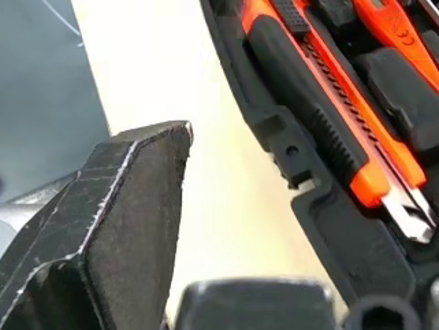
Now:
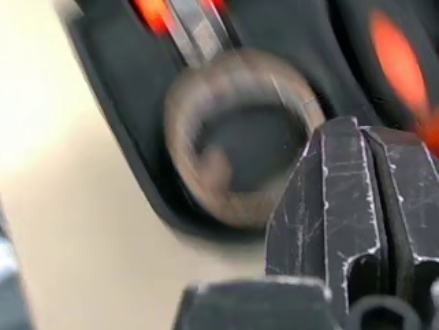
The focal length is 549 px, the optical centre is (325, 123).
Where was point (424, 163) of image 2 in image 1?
moved
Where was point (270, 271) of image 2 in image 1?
on the gripper
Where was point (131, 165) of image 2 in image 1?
out of view
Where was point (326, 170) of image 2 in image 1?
moved
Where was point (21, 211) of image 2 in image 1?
out of view
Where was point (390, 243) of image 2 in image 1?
on the gripper
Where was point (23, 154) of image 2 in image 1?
out of view
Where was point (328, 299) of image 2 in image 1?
on the gripper
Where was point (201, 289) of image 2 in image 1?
on the gripper
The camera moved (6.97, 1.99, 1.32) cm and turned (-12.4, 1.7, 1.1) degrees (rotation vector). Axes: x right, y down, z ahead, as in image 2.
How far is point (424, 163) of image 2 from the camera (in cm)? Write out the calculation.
Same point in image 1: it moved, so can't triangulate
Depth by eye ≈ 7.6 cm
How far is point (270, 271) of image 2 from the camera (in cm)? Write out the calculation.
Same point in image 1: it moves with the camera, so can't triangulate
Depth by eye ≈ 6.4 cm
